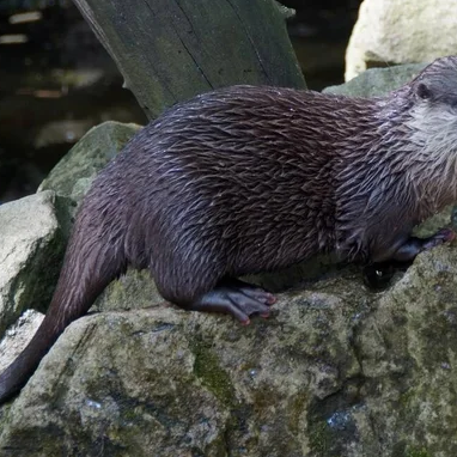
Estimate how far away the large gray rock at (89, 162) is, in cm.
291.6
